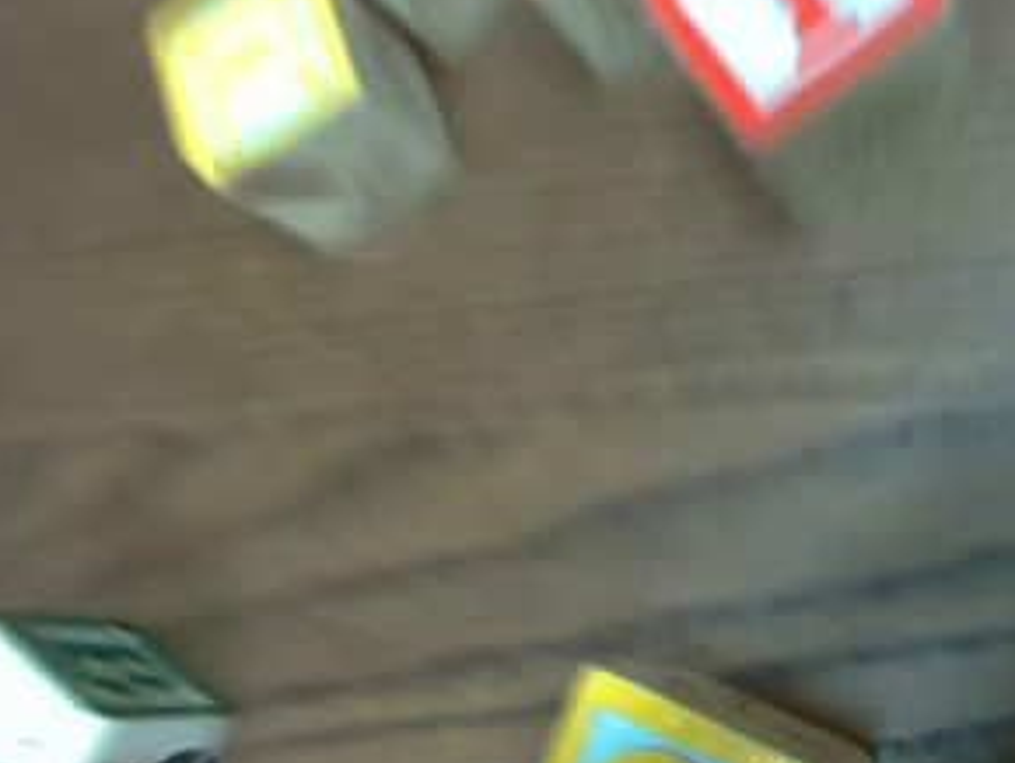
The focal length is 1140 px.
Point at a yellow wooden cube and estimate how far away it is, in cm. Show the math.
Location: (295, 89)
Opposite edges: (193, 170), (391, 31)
Span in the image = √((391 - 193)² + (170 - 31)²) = 242 px
Physical span ≈ 3.7 cm
Depth = focal length × physical span / span in the image = 1140 × 3.7 / 242 = 17.4 cm
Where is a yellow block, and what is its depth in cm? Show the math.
Location: (250, 33)
Opposite edges: (170, 110), (330, 4)
Span in the image = √((330 - 170)² + (110 - 4)²) = 192 px
Physical span ≈ 3.0 cm
Depth = focal length × physical span / span in the image = 1140 × 3.0 / 192 = 17.8 cm
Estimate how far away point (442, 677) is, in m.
0.167
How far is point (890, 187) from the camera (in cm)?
15.9
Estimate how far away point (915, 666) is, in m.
0.143
